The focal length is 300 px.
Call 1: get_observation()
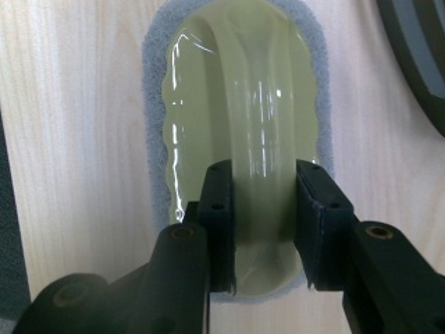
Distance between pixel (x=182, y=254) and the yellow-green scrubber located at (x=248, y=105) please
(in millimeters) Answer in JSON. {"result_mm": 48}
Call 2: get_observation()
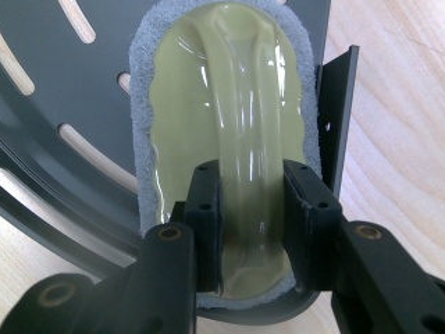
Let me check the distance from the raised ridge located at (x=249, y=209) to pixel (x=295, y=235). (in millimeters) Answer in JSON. {"result_mm": 16}
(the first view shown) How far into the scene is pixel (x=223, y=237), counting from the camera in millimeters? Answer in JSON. {"result_mm": 77}
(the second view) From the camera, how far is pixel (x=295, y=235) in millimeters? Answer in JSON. {"result_mm": 84}
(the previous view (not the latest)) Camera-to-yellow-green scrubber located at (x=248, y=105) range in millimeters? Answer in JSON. {"result_mm": 91}
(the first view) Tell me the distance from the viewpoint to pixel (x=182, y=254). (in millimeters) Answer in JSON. {"result_mm": 65}
